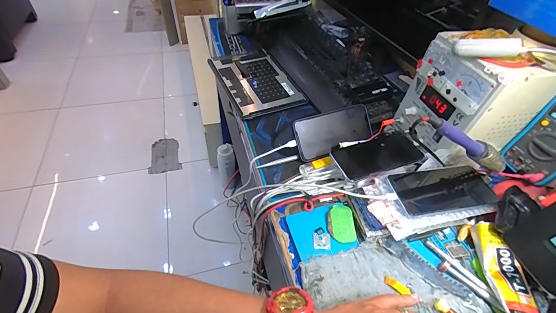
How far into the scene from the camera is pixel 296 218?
458mm

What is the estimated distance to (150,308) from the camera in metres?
0.31

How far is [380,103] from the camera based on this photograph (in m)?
0.62

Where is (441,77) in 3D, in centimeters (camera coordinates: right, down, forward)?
(26.8, -13.0, 46.9)

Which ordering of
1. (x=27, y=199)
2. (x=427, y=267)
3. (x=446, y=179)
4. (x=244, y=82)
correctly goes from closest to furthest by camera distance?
(x=427, y=267) < (x=446, y=179) < (x=244, y=82) < (x=27, y=199)

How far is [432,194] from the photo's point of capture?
516 mm

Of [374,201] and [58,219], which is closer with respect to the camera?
[374,201]

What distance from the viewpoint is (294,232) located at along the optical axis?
1.435 feet

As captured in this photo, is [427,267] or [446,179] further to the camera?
[446,179]

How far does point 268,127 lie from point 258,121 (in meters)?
0.03

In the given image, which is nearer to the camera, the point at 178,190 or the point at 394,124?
the point at 394,124

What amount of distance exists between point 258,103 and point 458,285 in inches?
19.18

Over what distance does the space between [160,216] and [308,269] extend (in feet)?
4.77

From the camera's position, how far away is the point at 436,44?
0.47 m

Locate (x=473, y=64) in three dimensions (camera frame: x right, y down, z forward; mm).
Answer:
(290, -136, 424)

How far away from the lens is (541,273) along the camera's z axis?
0.16m

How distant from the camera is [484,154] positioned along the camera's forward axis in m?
0.43

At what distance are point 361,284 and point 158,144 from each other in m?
1.56

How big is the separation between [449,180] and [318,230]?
26.3 centimetres

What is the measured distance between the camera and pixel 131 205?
5.290ft

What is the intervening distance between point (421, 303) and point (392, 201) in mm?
139

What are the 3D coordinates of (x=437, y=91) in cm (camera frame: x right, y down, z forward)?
(26.8, -10.9, 47.9)

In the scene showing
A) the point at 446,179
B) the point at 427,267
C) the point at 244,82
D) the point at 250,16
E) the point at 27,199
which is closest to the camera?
the point at 427,267
